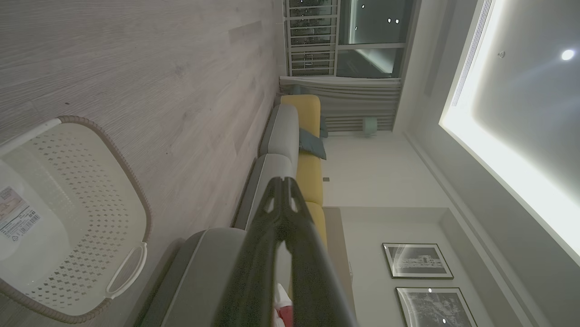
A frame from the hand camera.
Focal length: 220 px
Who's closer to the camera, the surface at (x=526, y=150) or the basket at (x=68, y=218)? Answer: Pretty sure it's the basket at (x=68, y=218).
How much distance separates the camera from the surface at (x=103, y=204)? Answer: It's roughly 0.46 m from the lens.
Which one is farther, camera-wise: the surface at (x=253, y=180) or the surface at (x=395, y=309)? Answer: Probably the surface at (x=395, y=309).
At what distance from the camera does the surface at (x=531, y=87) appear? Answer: Estimated at 2.39 m.
